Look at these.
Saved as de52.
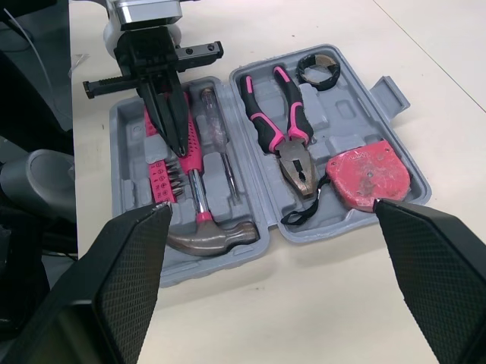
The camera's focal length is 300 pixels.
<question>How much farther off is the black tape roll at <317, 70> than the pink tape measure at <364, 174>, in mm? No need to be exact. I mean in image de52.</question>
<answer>76 millimeters</answer>
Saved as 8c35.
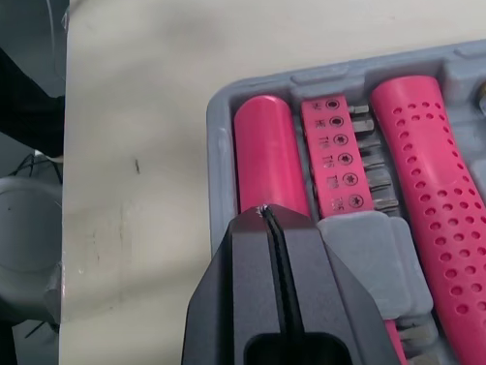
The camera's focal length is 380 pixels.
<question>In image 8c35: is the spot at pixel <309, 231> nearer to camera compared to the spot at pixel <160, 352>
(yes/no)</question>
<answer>yes</answer>
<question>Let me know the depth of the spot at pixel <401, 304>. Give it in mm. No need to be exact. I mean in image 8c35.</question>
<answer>101 millimeters</answer>
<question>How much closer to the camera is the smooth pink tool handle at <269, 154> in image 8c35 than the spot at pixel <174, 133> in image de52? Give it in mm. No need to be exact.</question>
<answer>125 millimeters</answer>
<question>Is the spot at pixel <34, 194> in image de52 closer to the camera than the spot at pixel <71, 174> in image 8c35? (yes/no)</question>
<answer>no</answer>
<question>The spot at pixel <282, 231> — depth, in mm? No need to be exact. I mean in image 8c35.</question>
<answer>78 millimeters</answer>
